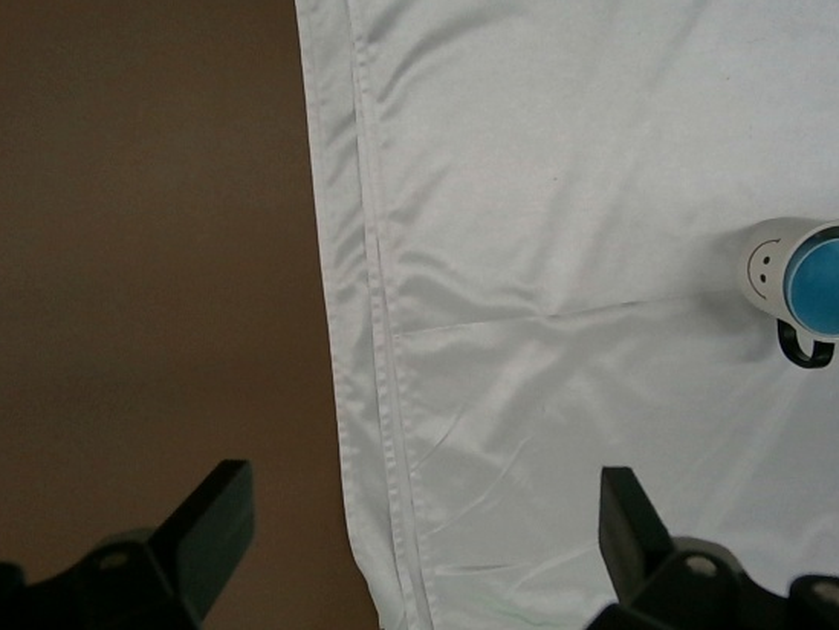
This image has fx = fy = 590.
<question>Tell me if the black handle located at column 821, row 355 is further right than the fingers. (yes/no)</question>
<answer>Yes.</answer>
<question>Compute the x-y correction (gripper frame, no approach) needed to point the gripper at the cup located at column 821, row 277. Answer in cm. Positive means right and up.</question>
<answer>[+28, +3]</answer>
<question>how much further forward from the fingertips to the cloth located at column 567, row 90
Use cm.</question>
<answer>36</answer>
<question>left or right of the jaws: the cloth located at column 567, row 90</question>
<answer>right</answer>
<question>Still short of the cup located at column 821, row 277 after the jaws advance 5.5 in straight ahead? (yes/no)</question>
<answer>Yes.</answer>
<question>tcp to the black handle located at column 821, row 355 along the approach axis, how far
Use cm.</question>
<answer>31</answer>
